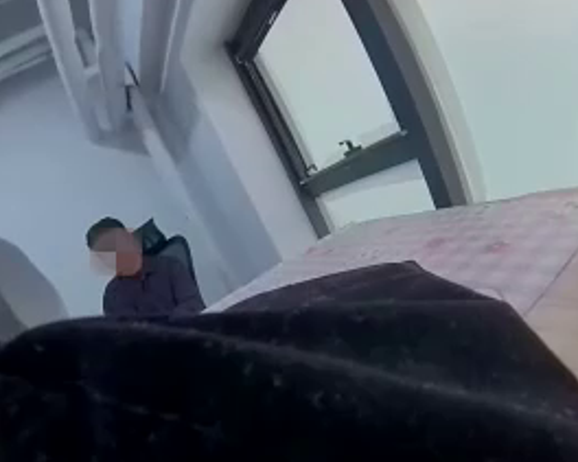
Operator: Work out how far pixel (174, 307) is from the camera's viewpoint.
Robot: About 1.48 m
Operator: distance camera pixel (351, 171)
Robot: About 1.50 m
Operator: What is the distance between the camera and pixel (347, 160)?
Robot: About 1.48 m
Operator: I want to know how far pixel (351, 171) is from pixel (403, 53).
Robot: About 0.60 m
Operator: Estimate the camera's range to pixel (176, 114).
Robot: About 2.21 m
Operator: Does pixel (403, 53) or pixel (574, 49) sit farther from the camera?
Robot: Pixel (403, 53)
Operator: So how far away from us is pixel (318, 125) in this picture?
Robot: About 1.61 m
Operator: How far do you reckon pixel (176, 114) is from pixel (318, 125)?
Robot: About 1.10 m
